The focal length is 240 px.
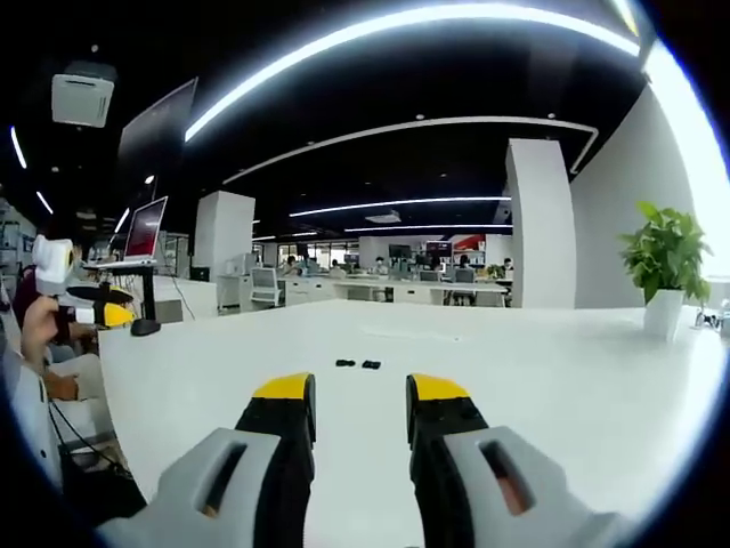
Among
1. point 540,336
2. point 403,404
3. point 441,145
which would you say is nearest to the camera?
point 403,404

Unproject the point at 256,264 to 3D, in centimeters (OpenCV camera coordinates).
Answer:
(-196.3, -16.9, 409.9)

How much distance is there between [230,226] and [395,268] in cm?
356.9

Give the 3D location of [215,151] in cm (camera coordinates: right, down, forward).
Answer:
(-242.2, -199.4, 301.0)

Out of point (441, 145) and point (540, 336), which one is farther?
point (441, 145)

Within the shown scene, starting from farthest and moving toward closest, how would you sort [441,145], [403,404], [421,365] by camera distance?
[441,145] > [421,365] > [403,404]

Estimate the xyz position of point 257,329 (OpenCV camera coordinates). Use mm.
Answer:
(-291, 153, 603)

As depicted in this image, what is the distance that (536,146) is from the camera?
1.99 meters

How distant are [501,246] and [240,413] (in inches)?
209.15

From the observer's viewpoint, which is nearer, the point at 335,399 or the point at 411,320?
the point at 335,399

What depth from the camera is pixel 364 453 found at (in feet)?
0.57

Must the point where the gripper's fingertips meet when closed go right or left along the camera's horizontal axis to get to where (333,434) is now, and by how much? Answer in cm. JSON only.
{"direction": "left", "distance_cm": 4.2}

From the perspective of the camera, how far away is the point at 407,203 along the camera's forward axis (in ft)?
15.94

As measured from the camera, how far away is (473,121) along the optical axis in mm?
2103

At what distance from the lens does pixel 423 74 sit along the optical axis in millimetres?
1681

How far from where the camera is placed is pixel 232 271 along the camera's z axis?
419.4cm

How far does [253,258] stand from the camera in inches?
159.54

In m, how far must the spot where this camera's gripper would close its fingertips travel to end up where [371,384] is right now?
0.22

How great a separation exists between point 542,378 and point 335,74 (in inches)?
105.76

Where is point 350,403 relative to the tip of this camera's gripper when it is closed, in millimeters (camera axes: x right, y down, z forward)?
(-27, 107, 142)

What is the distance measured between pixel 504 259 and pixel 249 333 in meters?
5.16

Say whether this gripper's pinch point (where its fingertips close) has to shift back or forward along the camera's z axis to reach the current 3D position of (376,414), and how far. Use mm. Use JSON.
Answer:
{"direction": "forward", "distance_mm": 115}

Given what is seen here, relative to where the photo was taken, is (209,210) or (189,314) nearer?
(189,314)

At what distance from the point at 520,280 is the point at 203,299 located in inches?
130.99

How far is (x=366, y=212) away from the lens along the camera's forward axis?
4.80m

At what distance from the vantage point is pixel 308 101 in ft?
7.20
